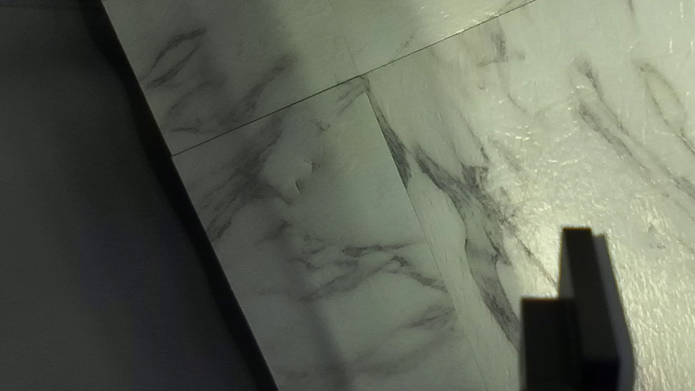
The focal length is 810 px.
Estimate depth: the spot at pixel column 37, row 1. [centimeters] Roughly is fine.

60

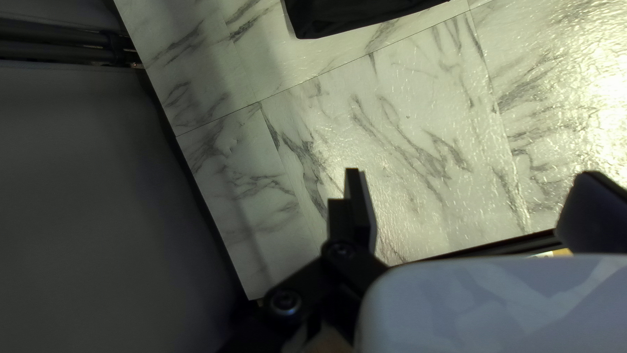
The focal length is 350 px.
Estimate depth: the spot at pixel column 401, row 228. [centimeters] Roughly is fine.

53

